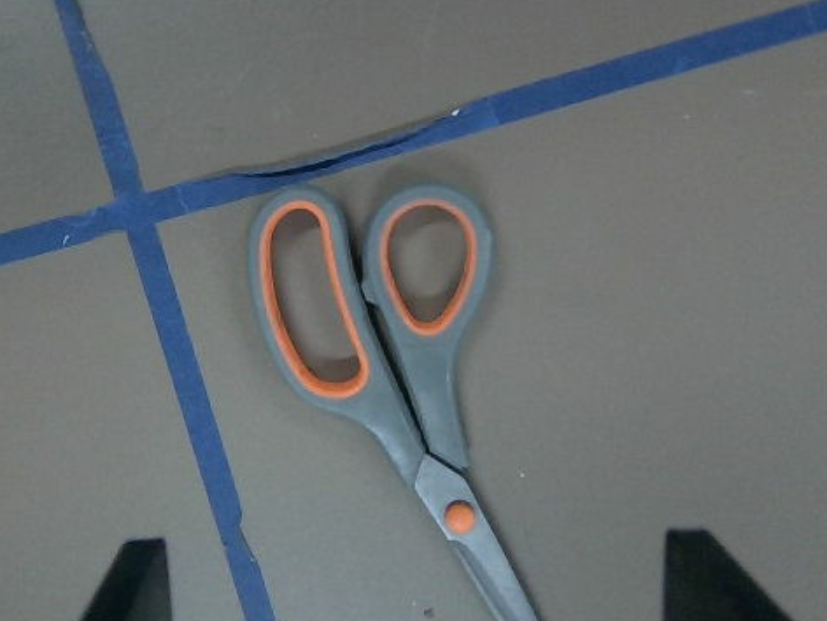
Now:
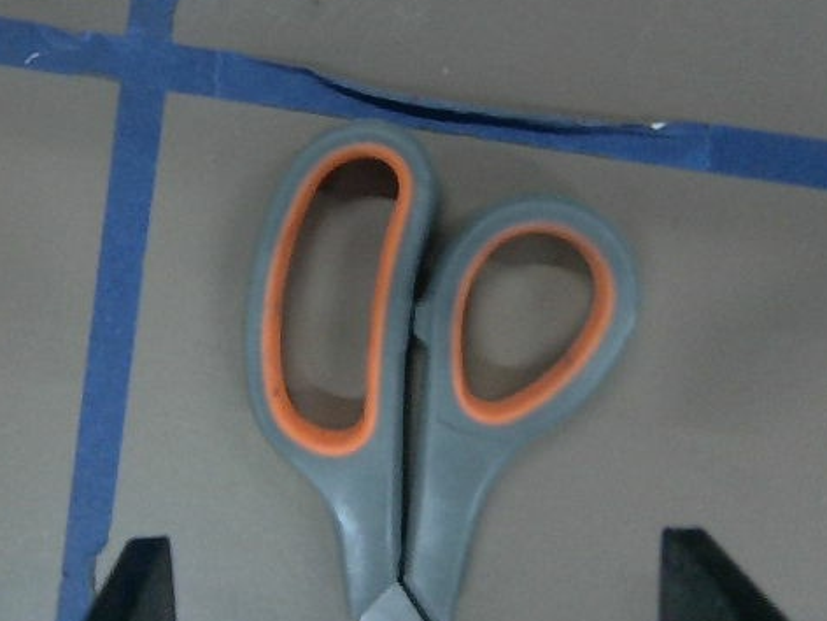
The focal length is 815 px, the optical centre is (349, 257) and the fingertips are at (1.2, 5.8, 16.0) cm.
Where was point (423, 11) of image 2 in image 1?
[286, 107]
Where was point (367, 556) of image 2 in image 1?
[400, 446]
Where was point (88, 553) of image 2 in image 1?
[233, 525]
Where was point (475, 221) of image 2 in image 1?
[372, 219]
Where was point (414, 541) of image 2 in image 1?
[424, 424]
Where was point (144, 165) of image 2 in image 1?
[162, 273]
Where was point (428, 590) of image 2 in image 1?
[446, 449]
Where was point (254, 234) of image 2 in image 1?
[246, 284]
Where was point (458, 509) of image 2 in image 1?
[441, 393]
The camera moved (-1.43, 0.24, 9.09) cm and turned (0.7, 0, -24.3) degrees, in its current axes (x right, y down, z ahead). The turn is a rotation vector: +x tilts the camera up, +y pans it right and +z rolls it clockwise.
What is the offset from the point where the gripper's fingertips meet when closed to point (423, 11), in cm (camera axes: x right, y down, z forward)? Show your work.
Match in image 1: (286, 107)
Lens distortion: small
With the camera's turn undone = (286, 107) rotated by (-0.7, 0, 24.3) degrees = (351, 104)
Parallax in y = 104 − 11 = 93 px
Pixels from centre = 104 − 257 = -153 px
Depth = (focal length × move down − pixels from centre × move ahead) / parallax = (815 × 0.24 − (-153) × 9.09) / 93 = (195.6 − (-1390.77)) / 93 = 1586.37 / 93 = 17.1 cm
Right of the camera = (x − centre x) × depth / focal length = (423 − 349) × 17.1 / 815 = 1.6 cm
Down from the camera = (y − centre y) × depth / focal length = (11 − 257) × 17.1 / 815 = -5.2 cm
From the fingertips = (right, down, depth) − fingertips = (1.6, -5.2, 17.1) − (1.2, 5.8, 16.0) = (0.4, -11.0, 1.1) cm
Is that point where the fingertips would close? no
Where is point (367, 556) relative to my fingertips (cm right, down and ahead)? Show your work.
Match in image 1: (400, 446)
Lens distortion: small
With the camera's turn undone = (400, 446) rotated by (-0.7, 0, 24.3) degrees = (316, 460)
Parallax in y = 460 − 556 = -96 px
Pixels from centre = 460 − 257 = 203 px
Depth = (focal length × move down − pixels from centre × move ahead) / parallax = (815 × 0.24 − 203 × 9.09) / (-96) = (195.6 − 1845.27) / (-96) = -1649.67 / (-96) = 17.2 cm
Right of the camera = (x − centre x) × depth / focal length = (367 − 349) × 17.2 / 815 = 0.4 cm
Down from the camera = (y − centre y) × depth / focal length = (556 − 257) × 17.2 / 815 = 6.3 cm
From the fingertips = (right, down, depth) − fingertips = (0.4, 6.3, 17.2) − (1.2, 5.8, 16.0) = (-0.8, 0.5, 1.2) cm
Is that point where the fingertips would close? maybe
